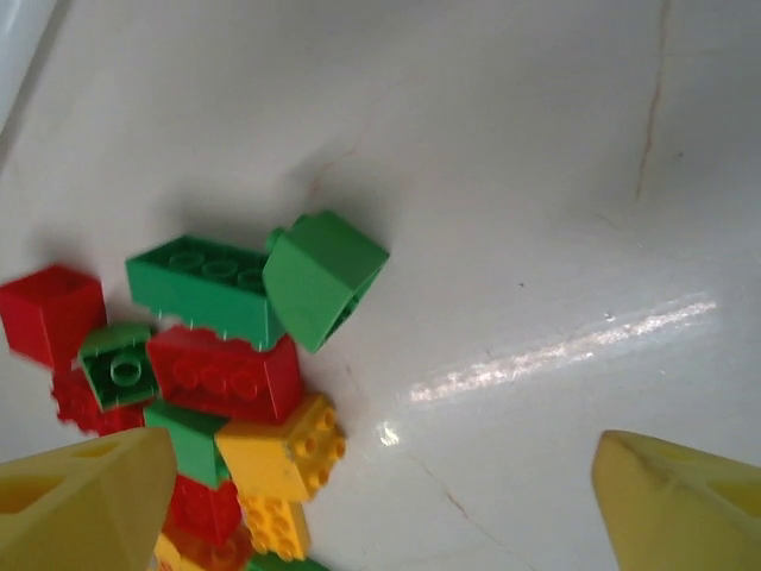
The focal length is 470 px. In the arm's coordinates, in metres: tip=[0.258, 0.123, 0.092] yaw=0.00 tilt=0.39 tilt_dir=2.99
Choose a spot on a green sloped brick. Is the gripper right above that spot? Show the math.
Green sloped brick: at (324, 276)
Going straight down, the gripper lands at: (469, 298)
Gap right in the image ≈ -0.038 m
Gap up in the image ≈ 0.015 m
Image right, in the arm's axes = (cos(yaw), sin(yaw)) = (cos(0.00), sin(0.00)) = (1.000, 0.000)
Image up, in the arm's axes = (-sin(yaw), cos(yaw)) = (0.000, 1.000)
Move = gap right · image right + gap up · image up = -0.038 · (1.000, 0.000) + 0.015 · (0.000, 1.000) = (-0.038, 0.015) m
Target = tip + move = (0.258, 0.123) + (-0.038, 0.015) = (0.220, 0.138) m
Length of the move = √((-0.038)² + 0.015²) = 0.041 m
Lined up (within 0.02 m)? 0.041 ≥ 0.02, so no
